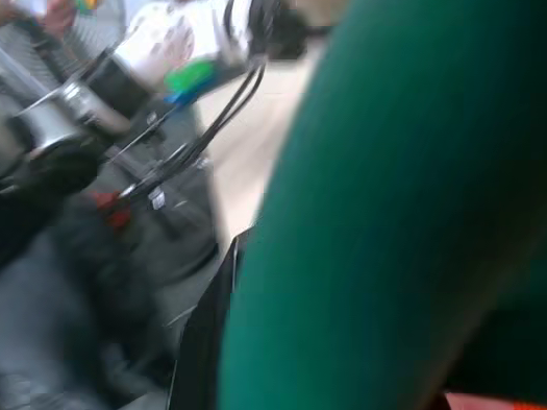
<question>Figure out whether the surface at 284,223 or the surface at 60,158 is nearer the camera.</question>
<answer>The surface at 284,223.</answer>
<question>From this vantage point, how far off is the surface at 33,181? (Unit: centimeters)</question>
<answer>35.1cm.</answer>
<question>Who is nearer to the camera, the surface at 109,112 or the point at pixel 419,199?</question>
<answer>The point at pixel 419,199.</answer>
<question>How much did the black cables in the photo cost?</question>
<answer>The photo doesn't show what the cables cost, so I can't tell.</answer>
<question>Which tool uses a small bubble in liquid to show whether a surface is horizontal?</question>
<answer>A spirit level uses a bubble in liquid to show whether a surface is horizontal.</answer>
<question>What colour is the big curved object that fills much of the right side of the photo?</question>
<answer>Dark green</answer>
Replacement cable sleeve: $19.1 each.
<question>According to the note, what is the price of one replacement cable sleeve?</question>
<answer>One replacement cable sleeve costs $19.1.</answer>
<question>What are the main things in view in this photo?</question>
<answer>A large smooth rounded object, black cables, and blurry mechanical parts</answer>
